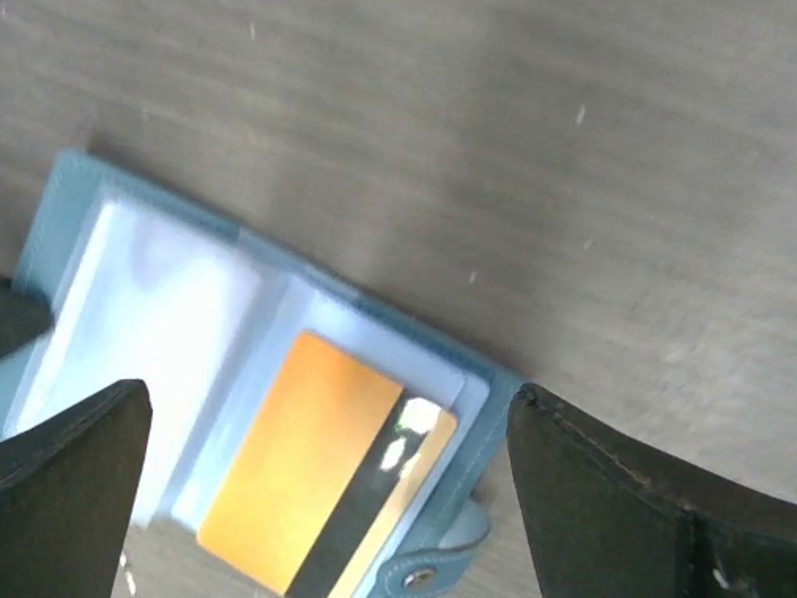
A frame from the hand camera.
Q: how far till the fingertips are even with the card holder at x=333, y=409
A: Approximately 2.9 centimeters.
